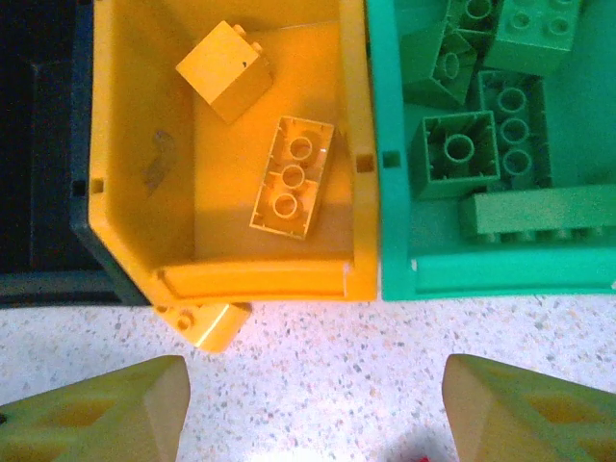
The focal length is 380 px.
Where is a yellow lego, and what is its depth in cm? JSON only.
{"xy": [225, 67], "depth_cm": 20.6}
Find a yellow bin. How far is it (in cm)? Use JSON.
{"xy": [176, 173], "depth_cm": 21.5}
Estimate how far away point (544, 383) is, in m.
0.073
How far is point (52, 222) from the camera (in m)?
0.252
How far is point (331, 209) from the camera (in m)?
0.220
